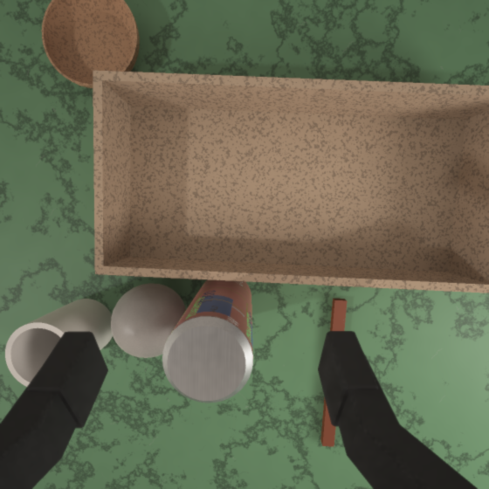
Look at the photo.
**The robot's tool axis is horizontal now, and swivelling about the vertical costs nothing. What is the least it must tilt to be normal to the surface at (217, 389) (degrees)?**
approximately 90°

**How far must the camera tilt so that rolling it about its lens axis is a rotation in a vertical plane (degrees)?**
approximately 84°

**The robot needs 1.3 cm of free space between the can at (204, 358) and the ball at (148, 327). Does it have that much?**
no

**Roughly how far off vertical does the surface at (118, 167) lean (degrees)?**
approximately 0°

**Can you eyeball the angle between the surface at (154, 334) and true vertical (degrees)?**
approximately 65°

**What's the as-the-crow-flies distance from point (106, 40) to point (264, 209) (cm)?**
approximately 21.6 cm

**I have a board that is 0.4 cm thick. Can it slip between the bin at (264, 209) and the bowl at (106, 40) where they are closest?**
yes

